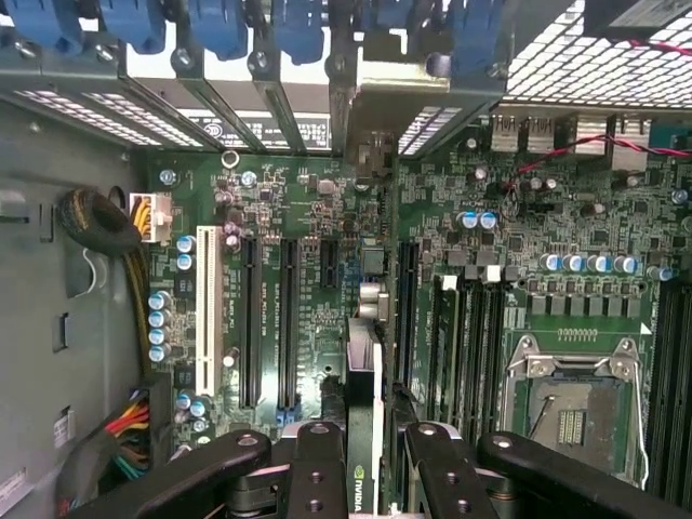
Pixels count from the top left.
(1) how far away is the point at [554, 159] from the camera in this shot
Solution: ~21.1 cm.
(2) Depth-wise, the point at [624, 448] or the point at [674, 97]: which comes first?
Solution: The point at [674, 97].
(3) Figure out whether the point at [175, 297] or the point at [416, 145] is nearer the camera.
Solution: The point at [416, 145].
(4) Estimate how far the point at [175, 297] lies from the point at [549, 263] in the physical scene.
Solution: ~19.4 cm.
